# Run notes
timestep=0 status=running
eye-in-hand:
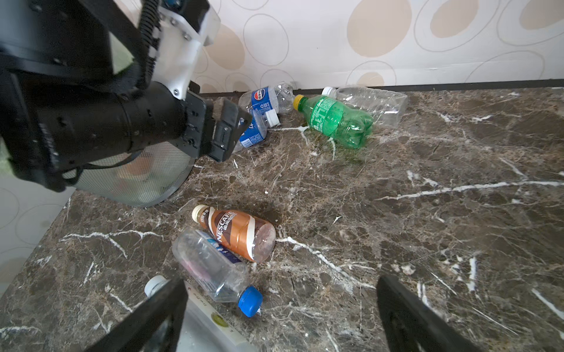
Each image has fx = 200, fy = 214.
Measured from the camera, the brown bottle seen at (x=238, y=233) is 28.7 centimeters away.
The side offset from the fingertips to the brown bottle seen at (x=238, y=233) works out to 6.0 centimeters left.
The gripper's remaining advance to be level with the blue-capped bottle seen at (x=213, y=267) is 13.4 centimeters.
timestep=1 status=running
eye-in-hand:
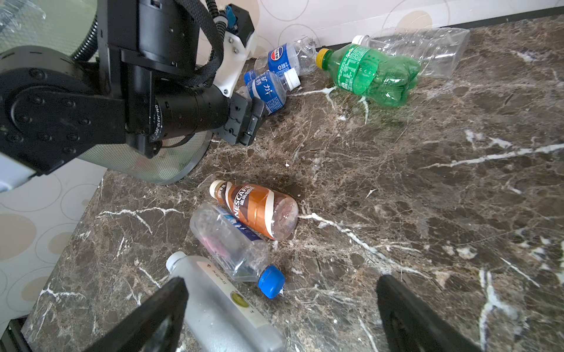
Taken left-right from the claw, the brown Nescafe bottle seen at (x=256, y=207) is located 3.0 centimeters left.
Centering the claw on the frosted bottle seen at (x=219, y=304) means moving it 7.5 centimeters left and 15.8 centimeters down.
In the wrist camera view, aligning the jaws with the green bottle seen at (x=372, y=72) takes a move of 13.0 centimeters right and 8.2 centimeters up.
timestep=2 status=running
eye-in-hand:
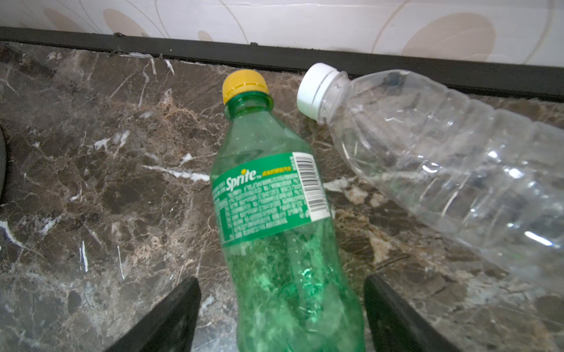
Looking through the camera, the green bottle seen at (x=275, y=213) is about 8.3 centimeters away.
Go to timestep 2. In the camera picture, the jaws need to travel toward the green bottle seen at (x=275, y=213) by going up.
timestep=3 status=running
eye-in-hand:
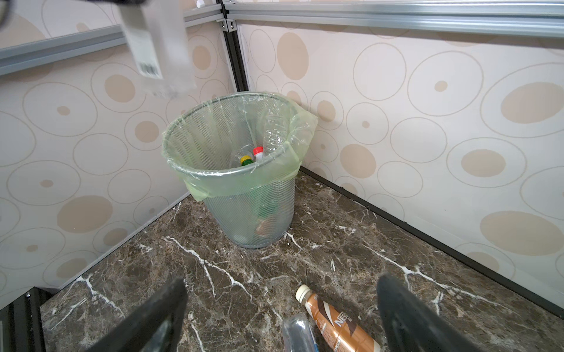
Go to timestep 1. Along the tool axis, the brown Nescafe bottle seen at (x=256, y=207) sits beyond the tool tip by 14.8 centimeters.
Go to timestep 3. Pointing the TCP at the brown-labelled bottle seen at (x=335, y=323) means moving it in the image down.
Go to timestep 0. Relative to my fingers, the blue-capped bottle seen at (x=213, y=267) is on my left.
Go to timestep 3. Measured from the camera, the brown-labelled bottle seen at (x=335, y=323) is 34.7 centimeters away.
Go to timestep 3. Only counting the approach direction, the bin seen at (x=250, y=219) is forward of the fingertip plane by 26.9 centimeters.
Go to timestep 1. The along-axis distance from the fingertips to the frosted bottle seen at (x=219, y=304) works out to 8.9 centimeters.
